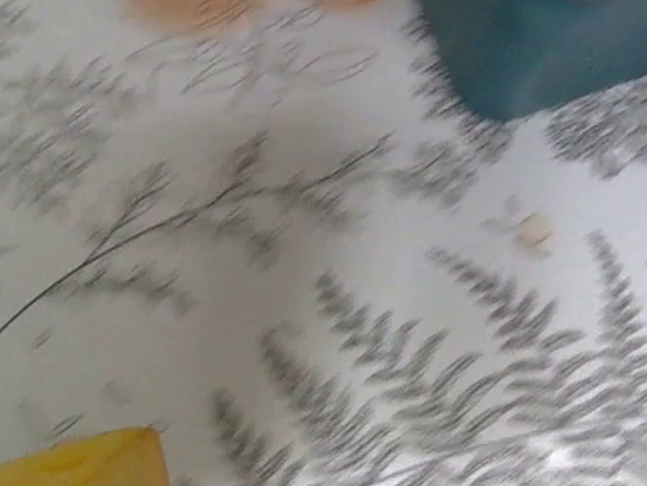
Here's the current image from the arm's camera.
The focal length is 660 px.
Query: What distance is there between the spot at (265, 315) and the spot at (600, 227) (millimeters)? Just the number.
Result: 90
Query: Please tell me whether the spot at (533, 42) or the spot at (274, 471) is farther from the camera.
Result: spot at (274, 471)
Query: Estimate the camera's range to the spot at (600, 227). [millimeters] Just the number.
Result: 166
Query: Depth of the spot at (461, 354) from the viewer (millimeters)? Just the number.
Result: 162
